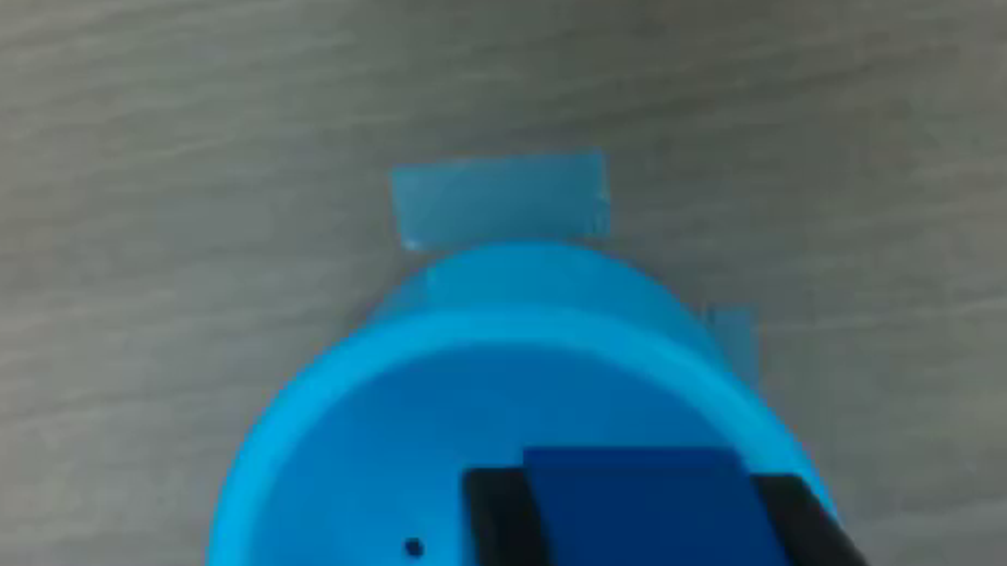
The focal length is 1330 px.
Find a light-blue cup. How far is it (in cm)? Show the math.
Pixel: (596, 338)
Edge pixels: (225, 484), (724, 361)
Size in the image = √((724 − 225)² + (484 − 361)²) = 514 px
Real size ≈ 8.0 cm
Depth = focal length × real size / size in the image = 1330 × 8.0 / 514 = 20.7 cm
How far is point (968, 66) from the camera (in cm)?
25.7
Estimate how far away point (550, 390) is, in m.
0.271
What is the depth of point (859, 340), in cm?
26.7
